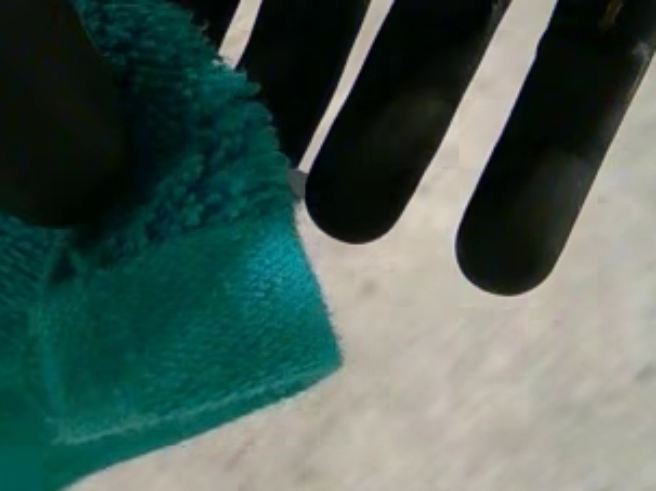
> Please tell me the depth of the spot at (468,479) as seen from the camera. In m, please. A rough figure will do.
Around 0.62 meters
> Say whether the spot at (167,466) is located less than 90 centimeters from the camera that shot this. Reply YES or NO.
YES
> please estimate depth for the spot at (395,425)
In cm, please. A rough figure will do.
Around 62 centimeters
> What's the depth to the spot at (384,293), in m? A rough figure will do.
Around 0.68 meters
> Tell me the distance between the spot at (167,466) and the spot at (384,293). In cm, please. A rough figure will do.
Around 22 centimeters
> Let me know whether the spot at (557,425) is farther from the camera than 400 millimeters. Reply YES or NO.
YES
